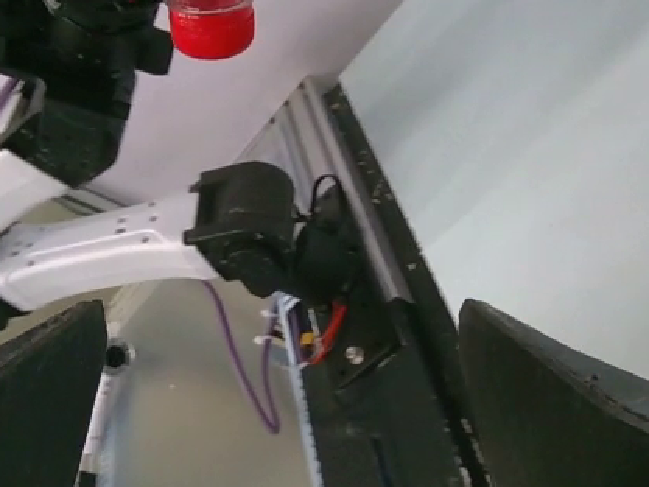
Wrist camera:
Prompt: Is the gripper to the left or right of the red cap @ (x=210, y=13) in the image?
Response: right

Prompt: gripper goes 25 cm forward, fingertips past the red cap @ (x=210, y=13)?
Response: yes

